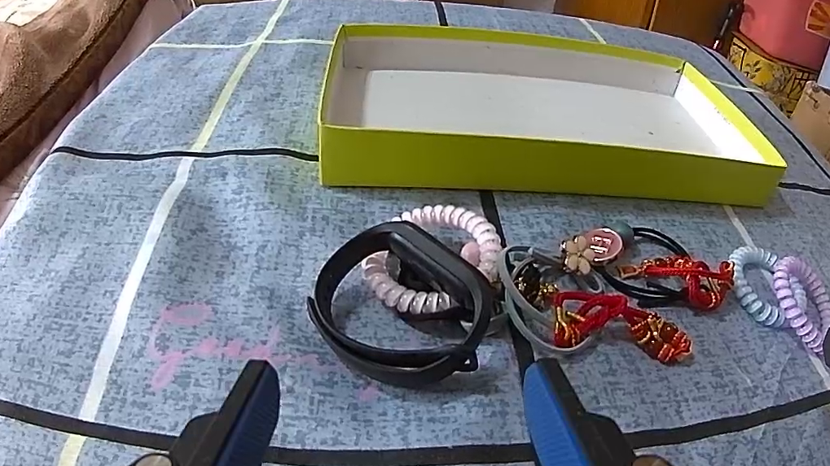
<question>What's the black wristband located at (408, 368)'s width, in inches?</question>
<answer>2.7 inches.</answer>
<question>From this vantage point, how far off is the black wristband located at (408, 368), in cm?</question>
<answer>16.0 centimeters.</answer>
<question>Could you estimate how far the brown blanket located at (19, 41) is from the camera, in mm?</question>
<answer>508 millimeters.</answer>
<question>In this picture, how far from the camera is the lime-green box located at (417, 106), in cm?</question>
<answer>30.6 centimeters.</answer>
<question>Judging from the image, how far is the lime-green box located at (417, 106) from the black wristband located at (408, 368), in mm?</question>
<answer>192 millimeters.</answer>
